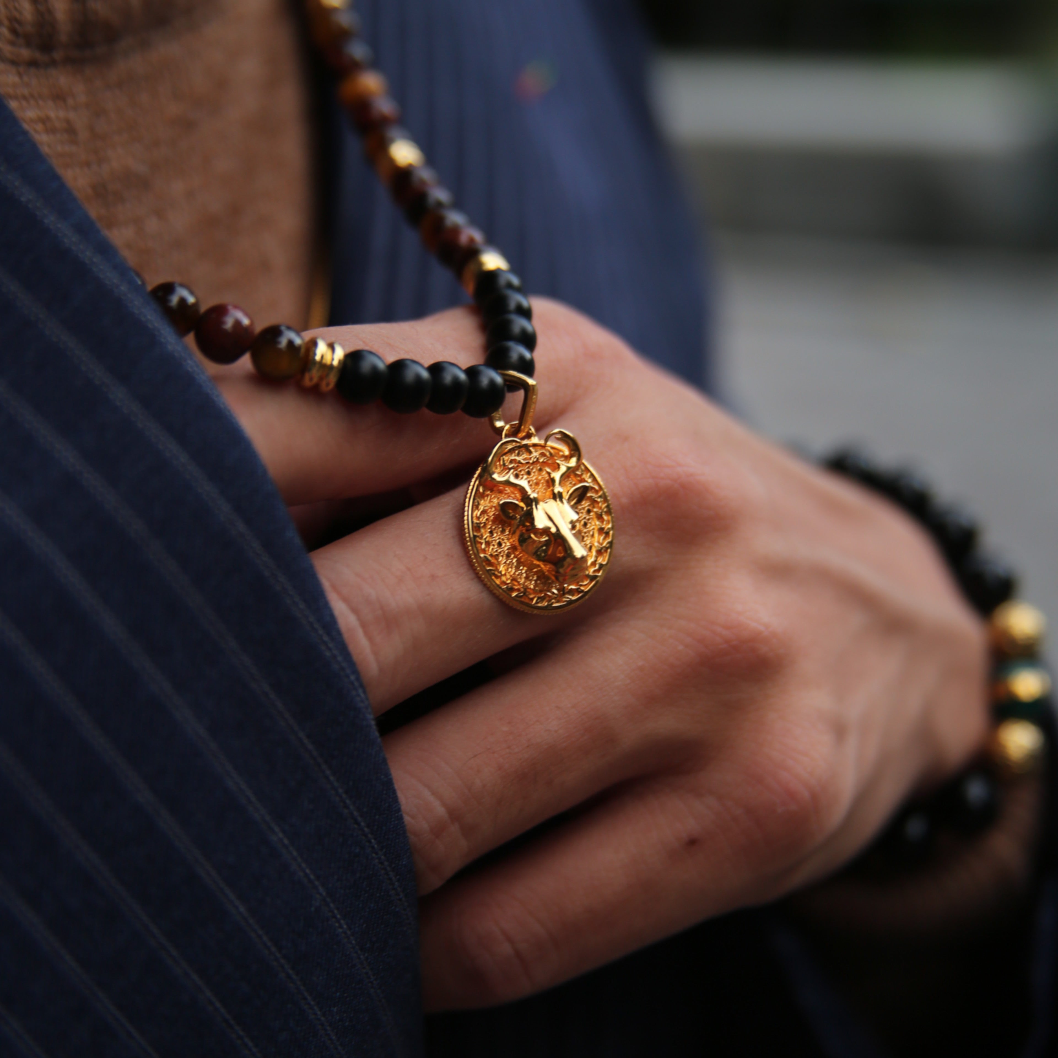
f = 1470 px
Input: How far does the camera sit from the black obsidian bead at x=986, y=582? Answer in m. Answer in a sentence.
Output: Its depth is about 0.266 metres.
Input: Give me a length estimate for the gold pendant at x=537, y=515. Answer in m. Answer in a sentence.
Output: That's around 0.030 metres.
Input: Determine the physical width of the gold pendant at x=537, y=515. Answer in m. Tell me briefly.
Output: 0.018 metres wide.
Input: Could you tell me the width of the black obsidian bead at x=986, y=582? Answer in m. Tell me briefly.
Output: Around 0.009 metres, I'd say.
